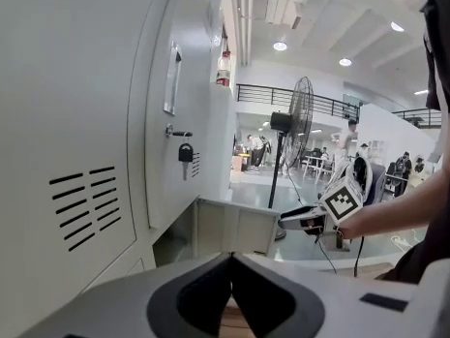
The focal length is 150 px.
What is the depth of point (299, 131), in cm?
97.6
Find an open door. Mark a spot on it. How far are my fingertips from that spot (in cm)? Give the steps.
Where the fingertips would meet: pixel (237, 249), depth ≈ 11.0 cm
Open door: pixel (240, 227), depth ≈ 43.2 cm
Forward = object depth - fingertip depth = 43.2 - 11.0 = 32.2 cm
Right of the fingertips ≈ 3.1 cm
Down from the fingertips ≈ 8.2 cm
Distance = √(forward² + right² + down²) = √(32.2² + 3.1² + 8.2²) = 33.4 cm
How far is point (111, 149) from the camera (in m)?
0.120
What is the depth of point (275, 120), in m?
1.135
